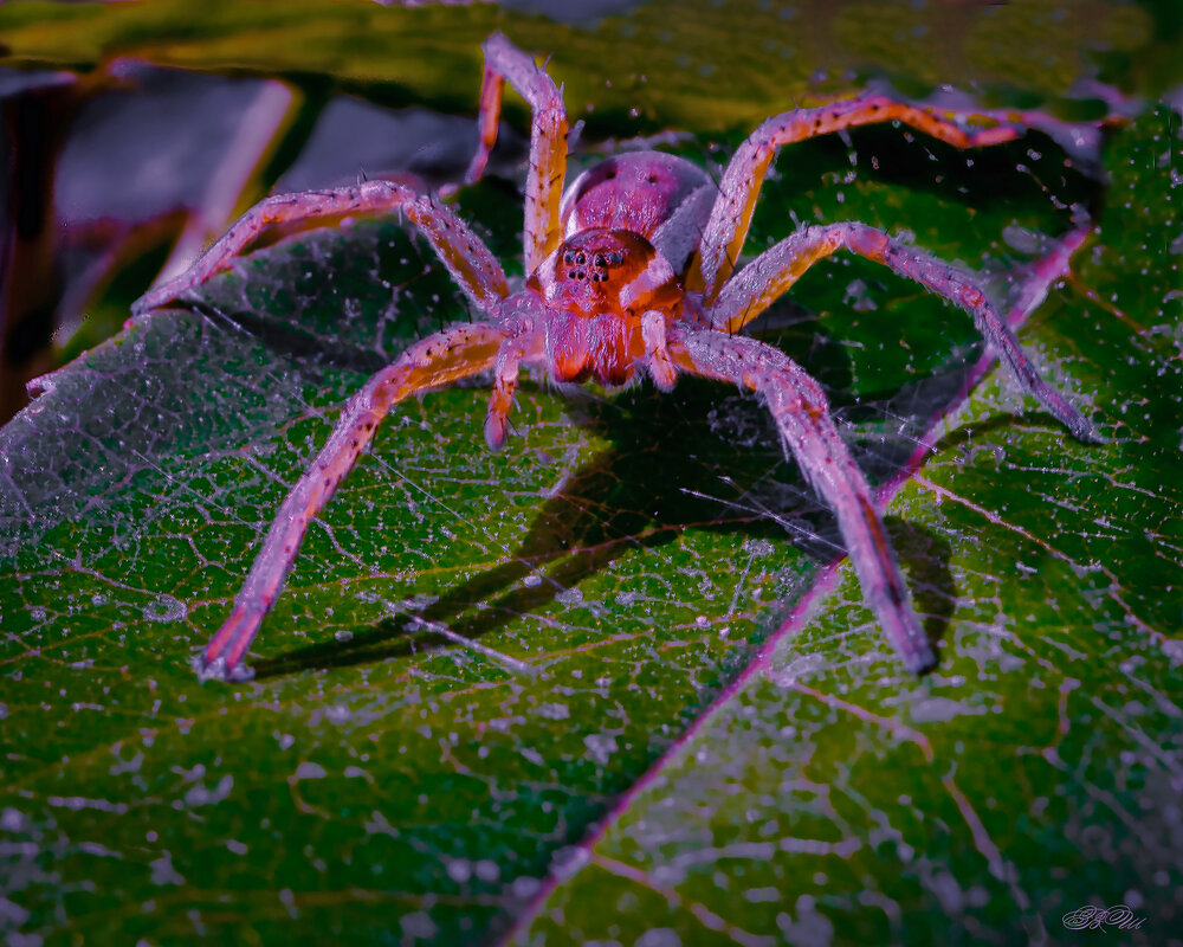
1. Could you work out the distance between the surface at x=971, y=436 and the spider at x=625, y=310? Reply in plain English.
The surface at x=971, y=436 and the spider at x=625, y=310 are 1.4 cm apart.
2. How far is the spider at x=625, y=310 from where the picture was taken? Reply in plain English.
The z-distance from the camera to the spider at x=625, y=310 is 5.2 cm.
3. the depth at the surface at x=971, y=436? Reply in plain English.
The depth at the surface at x=971, y=436 is 4.6 cm.
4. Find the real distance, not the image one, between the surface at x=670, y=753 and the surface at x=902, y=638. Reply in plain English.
The direct distance between the surface at x=670, y=753 and the surface at x=902, y=638 works out to 0.8 cm.
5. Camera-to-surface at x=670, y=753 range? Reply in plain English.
Looking through the camera, the surface at x=670, y=753 is about 3.8 cm away.
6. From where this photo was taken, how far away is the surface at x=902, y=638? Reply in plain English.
Along the camera's viewing axis, the surface at x=902, y=638 is 3.9 cm out.
